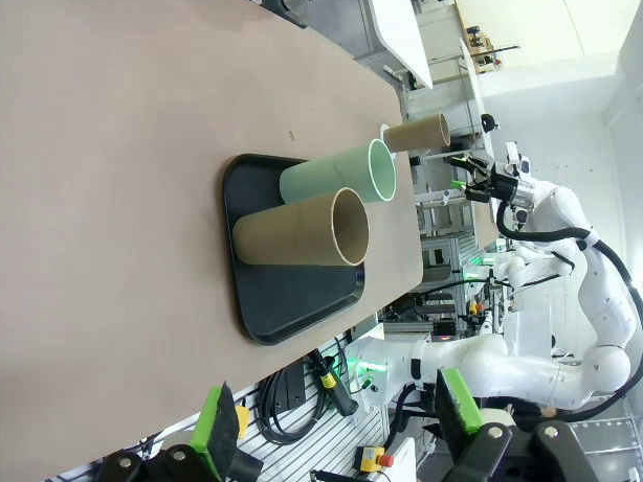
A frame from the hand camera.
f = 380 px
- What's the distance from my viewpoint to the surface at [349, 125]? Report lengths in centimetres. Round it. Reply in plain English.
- The distance between the lens and the surface at [349, 125] is 79cm.
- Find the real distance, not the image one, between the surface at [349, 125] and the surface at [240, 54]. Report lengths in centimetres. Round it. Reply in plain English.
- The Euclidean distance from the surface at [349, 125] to the surface at [240, 54] measures 33cm.
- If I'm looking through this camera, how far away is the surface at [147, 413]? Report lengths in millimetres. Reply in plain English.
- The surface at [147, 413] appears at a camera distance of 344mm.
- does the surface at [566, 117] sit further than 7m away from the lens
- no
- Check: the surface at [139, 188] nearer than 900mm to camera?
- yes
